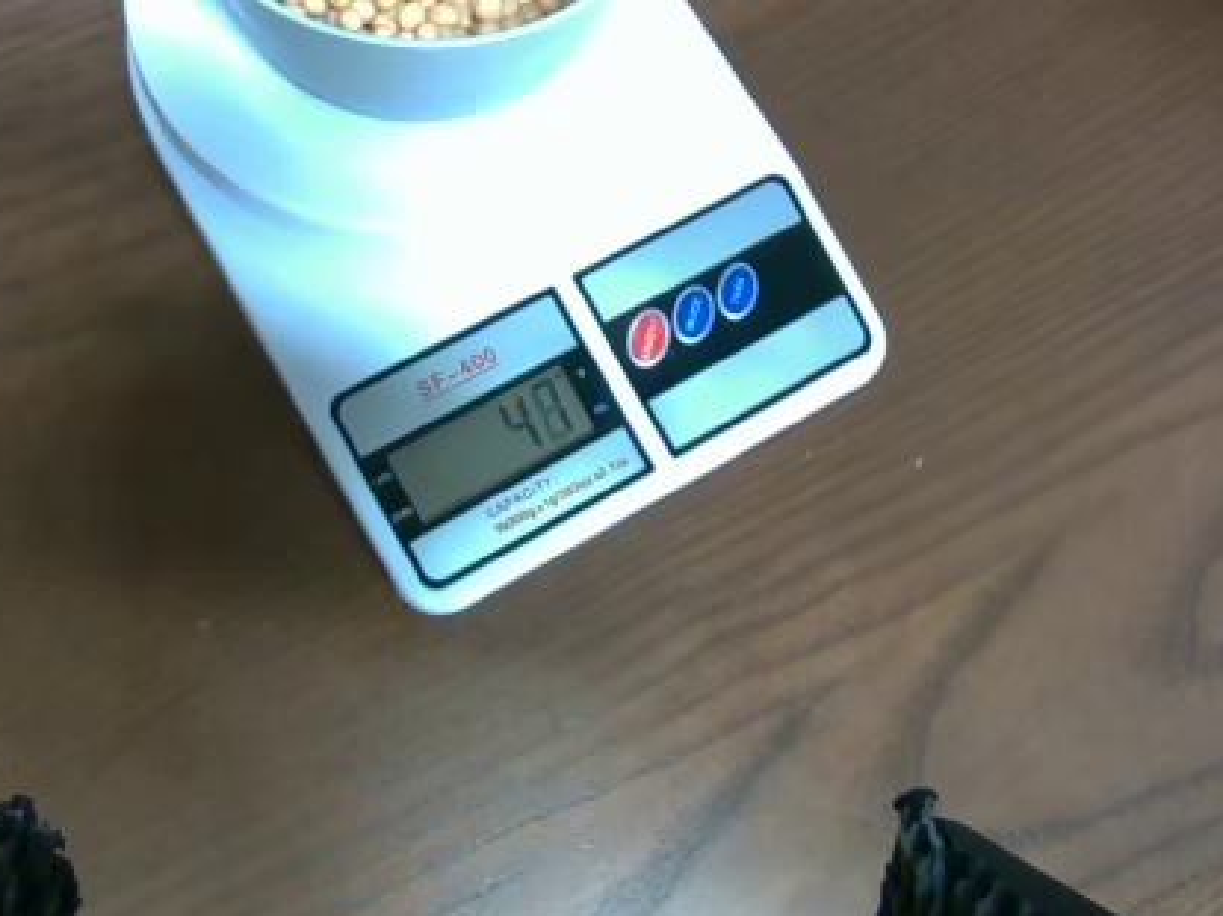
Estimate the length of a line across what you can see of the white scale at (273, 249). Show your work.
Real size ~ 15.1 cm
Opposite edges: (254, 328), (730, 66)
Size in pixels = sqrt((730 - 254)**2 + (328 - 66)**2) = 543 px
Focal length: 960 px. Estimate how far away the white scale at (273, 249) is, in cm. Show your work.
Distance from the camera = focal length * real size / size in pixels = 960 * 15.1 / 543 = 26.7 cm
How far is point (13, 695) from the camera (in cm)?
24.5
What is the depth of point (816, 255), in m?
0.26
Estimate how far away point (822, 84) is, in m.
0.29
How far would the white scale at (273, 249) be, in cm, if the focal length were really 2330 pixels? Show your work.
Distance from the camera = focal length * real size / size in pixels = 2330 * 15.1 / 543 = 64.8 cm
